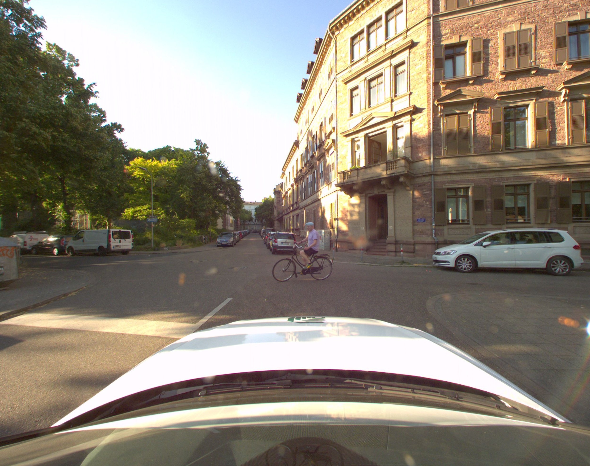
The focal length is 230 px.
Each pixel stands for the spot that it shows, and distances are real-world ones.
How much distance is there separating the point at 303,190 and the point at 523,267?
22.3 metres

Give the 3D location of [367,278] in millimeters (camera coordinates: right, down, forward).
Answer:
(2275, 1398, 7184)

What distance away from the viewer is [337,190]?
16901mm

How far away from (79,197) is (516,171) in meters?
35.5

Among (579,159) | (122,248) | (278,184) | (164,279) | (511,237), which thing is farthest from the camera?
(278,184)

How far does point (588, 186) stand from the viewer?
11.0 meters

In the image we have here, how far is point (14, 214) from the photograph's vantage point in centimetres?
3332

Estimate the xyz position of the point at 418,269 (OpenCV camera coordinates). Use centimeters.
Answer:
(509, 148, 927)

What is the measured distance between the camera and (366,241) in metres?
15.1

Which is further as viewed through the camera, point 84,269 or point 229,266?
point 84,269

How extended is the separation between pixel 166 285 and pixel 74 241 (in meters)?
17.2

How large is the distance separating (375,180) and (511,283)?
880cm

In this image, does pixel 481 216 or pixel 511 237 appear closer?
pixel 511 237

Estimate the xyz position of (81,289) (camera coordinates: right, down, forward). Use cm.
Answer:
(-594, 154, 669)

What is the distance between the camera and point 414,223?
13.0 m

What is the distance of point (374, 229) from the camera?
1589 centimetres

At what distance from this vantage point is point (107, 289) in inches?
255

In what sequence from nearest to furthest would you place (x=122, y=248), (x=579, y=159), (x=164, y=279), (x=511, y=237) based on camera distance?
(x=164, y=279), (x=511, y=237), (x=579, y=159), (x=122, y=248)

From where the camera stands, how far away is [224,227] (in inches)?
2257

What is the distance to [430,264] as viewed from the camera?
10620mm

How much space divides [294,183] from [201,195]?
1315 cm

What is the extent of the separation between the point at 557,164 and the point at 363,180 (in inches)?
358
